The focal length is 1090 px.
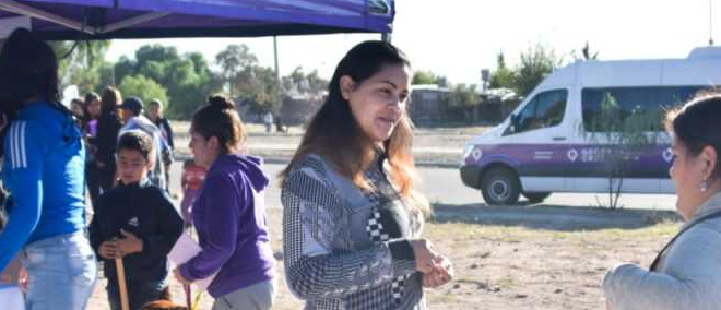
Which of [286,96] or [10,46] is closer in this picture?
[10,46]

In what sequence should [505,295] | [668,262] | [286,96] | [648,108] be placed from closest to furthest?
[668,262] → [505,295] → [648,108] → [286,96]

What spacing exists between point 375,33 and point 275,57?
166 ft

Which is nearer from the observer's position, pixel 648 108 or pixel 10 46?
pixel 10 46

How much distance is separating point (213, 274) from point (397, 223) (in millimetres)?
1651

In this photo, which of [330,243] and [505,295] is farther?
[505,295]

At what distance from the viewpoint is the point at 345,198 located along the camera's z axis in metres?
3.00

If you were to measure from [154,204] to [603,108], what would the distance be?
12.2 meters

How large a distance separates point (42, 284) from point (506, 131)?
548 inches

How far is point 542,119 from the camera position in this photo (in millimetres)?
17452

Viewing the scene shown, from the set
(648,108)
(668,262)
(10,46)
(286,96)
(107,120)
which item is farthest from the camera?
(286,96)

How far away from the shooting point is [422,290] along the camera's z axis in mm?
3148

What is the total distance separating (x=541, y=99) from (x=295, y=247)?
585 inches

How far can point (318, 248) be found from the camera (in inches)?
116

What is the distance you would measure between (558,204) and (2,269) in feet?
47.9

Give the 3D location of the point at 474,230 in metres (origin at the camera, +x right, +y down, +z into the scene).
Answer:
(1.48, 0.98, 14.02)

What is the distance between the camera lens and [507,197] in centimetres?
1770

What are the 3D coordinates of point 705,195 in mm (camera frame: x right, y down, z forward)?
(859, 102, 2683)

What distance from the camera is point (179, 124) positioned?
214 feet

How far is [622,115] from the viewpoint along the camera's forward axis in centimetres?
1684

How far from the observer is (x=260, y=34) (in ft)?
20.3

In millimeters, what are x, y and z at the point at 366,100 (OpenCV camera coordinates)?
(17, -153, 3086)

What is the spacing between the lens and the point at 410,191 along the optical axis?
325 centimetres
